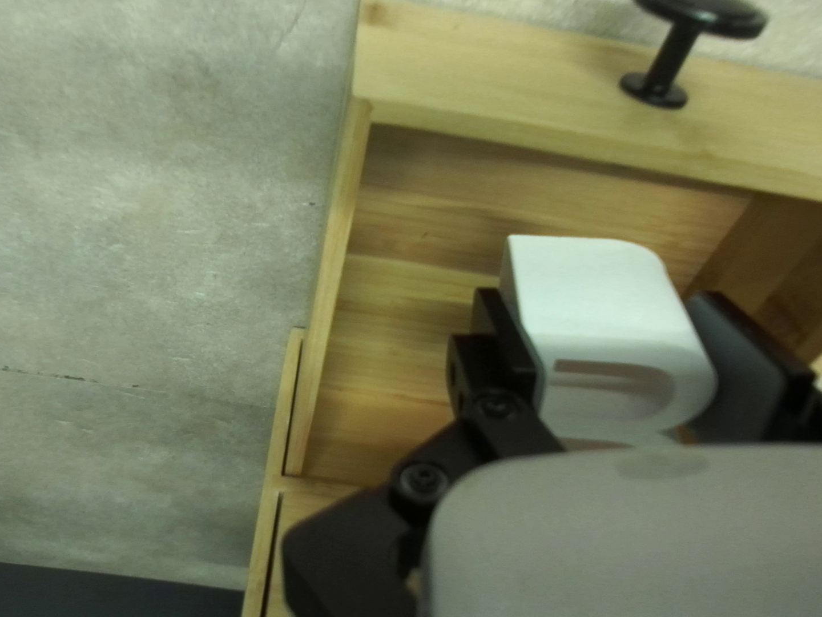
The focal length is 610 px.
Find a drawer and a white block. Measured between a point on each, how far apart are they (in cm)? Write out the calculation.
Drawer: at (502, 81), depth ≈ 14.8 cm
White block: at (594, 287), depth ≈ 16.4 cm
Difference in the image plane ≈ 5.7 cm
Depth difference = 16.4 - 14.8 = 1.6 cm
Distance = sqrt(difference in the image plane^2 + depth difference^2) = sqrt(5.7^2 + 1.6^2) = 5.9 cm
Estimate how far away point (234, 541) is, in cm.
48.6
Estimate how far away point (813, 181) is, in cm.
13.9
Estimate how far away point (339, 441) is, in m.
0.275
